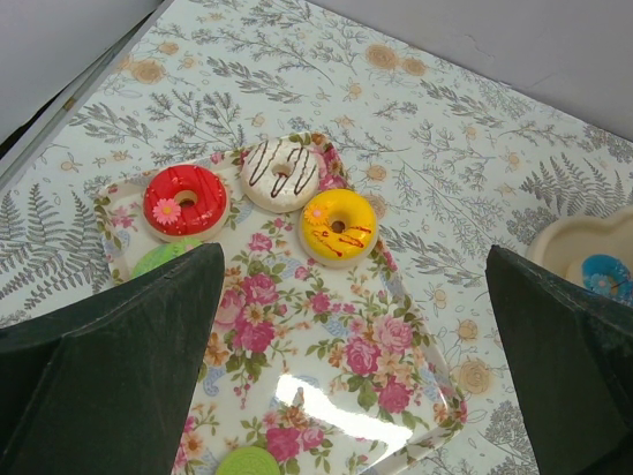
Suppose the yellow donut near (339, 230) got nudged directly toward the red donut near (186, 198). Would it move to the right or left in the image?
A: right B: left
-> B: left
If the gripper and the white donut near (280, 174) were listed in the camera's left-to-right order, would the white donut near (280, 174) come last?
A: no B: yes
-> A: no
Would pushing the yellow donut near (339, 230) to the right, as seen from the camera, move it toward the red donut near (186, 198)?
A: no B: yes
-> A: no
